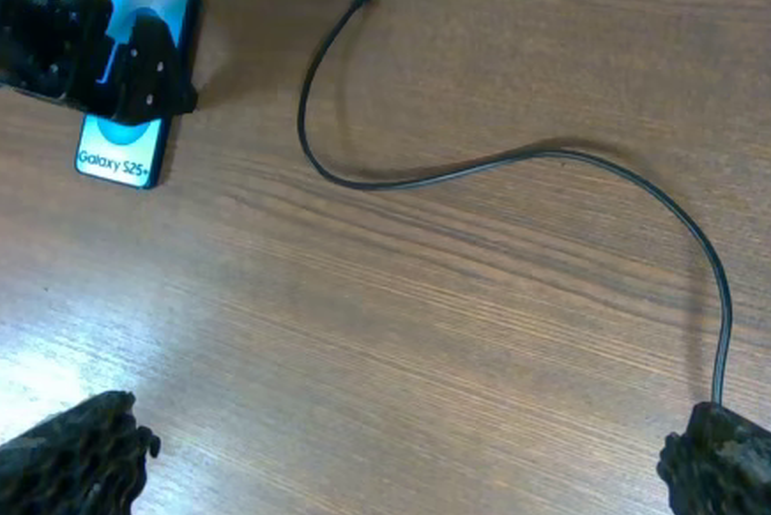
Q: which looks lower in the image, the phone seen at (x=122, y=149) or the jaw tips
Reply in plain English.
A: The jaw tips are lower in the image.
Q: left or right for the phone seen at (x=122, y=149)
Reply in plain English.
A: To bring the tool in line with the phone seen at (x=122, y=149), nudge it left.
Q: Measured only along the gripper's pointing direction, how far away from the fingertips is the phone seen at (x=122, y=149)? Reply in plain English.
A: Along where the gripper points, the separation between its tips and the phone seen at (x=122, y=149) is 332 mm.
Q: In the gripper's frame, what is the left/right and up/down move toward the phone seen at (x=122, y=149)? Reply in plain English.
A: To center the phone seen at (x=122, y=149) on the tool axis, the gripper moves 218 mm to the left and 60 mm down.
